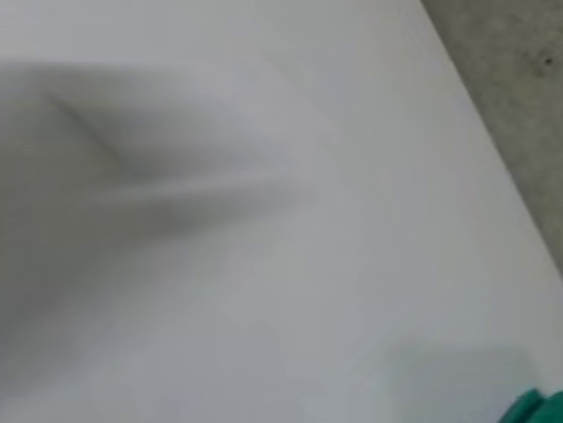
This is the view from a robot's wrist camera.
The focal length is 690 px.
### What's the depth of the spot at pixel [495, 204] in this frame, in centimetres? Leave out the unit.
59

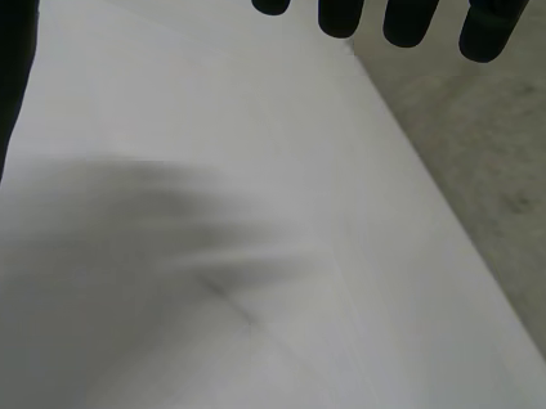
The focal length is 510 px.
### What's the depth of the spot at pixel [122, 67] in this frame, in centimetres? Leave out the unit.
28

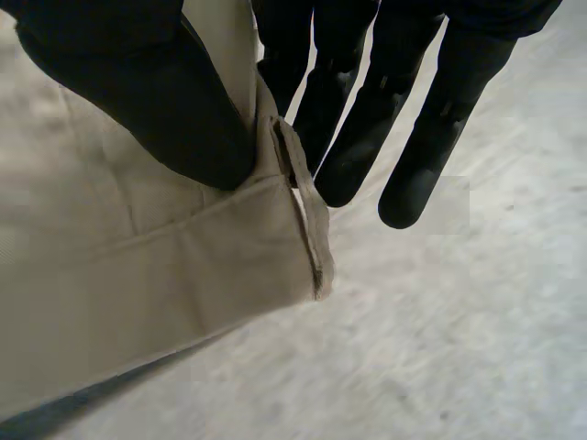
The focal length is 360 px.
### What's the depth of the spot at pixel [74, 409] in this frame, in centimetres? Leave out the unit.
61

